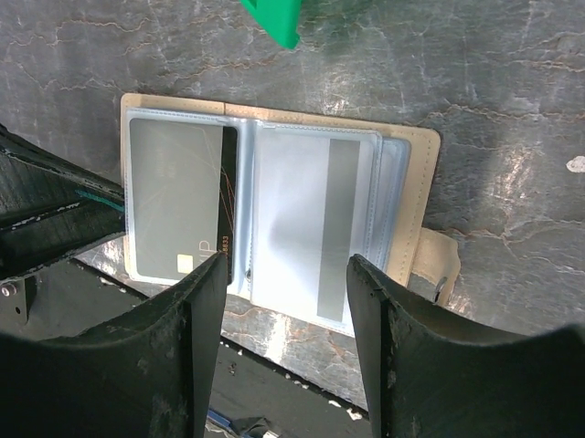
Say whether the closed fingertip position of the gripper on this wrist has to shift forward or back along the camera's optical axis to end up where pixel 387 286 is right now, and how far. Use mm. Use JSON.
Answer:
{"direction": "back", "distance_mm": 44}

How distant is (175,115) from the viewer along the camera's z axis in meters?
0.173

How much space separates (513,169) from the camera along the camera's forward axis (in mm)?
137

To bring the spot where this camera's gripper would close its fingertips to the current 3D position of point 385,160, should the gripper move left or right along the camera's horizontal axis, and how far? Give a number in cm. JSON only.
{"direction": "right", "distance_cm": 4.2}

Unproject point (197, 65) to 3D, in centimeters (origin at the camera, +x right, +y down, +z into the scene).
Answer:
(-4.7, -7.8, 17.9)

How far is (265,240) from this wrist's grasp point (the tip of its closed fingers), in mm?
31

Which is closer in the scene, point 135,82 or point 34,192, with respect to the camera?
point 34,192

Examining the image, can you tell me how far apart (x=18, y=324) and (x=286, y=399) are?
25.0 cm

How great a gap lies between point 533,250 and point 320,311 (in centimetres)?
9.5

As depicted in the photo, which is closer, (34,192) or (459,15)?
(459,15)

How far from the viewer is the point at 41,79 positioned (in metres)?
0.226

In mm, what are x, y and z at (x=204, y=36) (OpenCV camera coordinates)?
(-42, -89, 173)

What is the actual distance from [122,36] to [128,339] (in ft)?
0.607

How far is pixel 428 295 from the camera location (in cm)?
16.3

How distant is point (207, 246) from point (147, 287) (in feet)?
0.252

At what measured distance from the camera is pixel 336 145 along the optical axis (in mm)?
153

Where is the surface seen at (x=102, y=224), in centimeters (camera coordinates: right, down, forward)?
(-10.0, 0.2, 19.0)

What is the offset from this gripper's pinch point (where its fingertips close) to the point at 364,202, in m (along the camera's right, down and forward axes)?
(0.034, -0.026, 0.007)

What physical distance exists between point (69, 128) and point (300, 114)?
159 mm

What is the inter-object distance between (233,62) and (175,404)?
0.485 feet

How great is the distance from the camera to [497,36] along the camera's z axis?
127 mm

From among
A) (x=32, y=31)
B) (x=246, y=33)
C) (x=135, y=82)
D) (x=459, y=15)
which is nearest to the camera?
(x=459, y=15)

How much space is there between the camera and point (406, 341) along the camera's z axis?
0.247 feet

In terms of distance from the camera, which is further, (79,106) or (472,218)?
(79,106)

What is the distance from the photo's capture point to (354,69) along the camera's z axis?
0.150 m

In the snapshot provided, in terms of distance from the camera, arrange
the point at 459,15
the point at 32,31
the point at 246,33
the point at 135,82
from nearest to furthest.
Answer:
the point at 459,15, the point at 246,33, the point at 135,82, the point at 32,31

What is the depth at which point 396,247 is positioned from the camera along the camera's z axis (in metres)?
0.162
